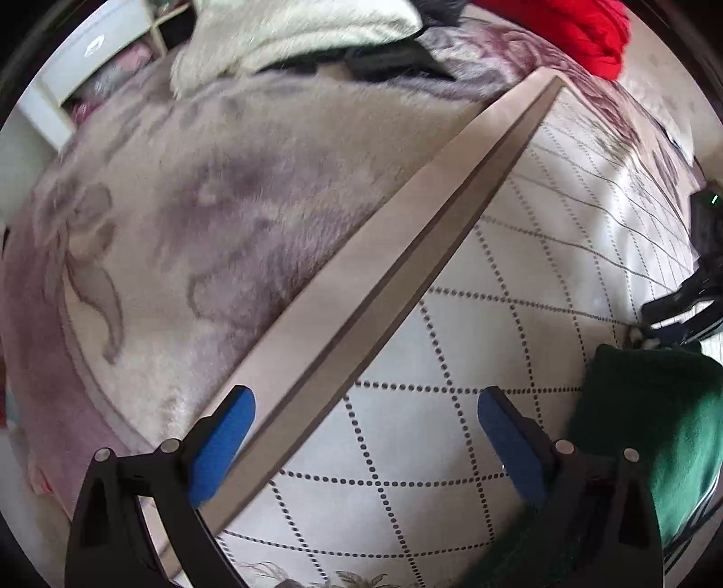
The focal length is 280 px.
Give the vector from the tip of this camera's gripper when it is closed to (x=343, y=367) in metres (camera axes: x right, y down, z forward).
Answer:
(-0.011, -0.003, 0.014)

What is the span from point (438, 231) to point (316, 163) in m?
0.10

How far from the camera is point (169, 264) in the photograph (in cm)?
15.2

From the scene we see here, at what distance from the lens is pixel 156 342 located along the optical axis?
0.14m

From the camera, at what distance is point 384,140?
0.594 feet

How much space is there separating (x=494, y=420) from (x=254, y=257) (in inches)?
5.90

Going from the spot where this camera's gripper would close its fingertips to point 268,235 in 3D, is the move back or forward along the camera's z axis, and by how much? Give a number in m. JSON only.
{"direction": "forward", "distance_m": 0.029}

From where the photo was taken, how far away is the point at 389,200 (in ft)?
0.55

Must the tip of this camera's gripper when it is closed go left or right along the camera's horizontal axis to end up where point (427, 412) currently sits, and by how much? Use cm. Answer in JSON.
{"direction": "right", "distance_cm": 3.5}

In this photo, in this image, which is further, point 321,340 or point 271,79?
point 271,79

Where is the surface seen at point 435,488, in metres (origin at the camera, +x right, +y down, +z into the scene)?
(0.041, 0.104, 0.132)

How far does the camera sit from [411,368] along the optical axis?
146 millimetres

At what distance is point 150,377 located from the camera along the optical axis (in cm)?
13.5

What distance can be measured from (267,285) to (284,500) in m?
0.13

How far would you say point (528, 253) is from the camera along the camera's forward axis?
16.7cm

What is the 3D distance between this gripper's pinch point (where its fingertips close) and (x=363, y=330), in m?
0.03

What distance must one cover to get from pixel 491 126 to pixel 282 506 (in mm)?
327

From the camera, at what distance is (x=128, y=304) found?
0.472ft

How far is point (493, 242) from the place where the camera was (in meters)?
0.17

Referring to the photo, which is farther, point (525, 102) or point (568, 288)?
point (525, 102)

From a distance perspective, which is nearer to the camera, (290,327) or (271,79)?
(290,327)

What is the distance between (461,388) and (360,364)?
59 millimetres

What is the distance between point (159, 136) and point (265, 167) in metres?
0.15

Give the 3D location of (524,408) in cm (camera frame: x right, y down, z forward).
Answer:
(10.0, 6.3, 14.4)

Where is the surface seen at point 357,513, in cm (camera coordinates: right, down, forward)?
(-0.4, 11.7, 12.6)
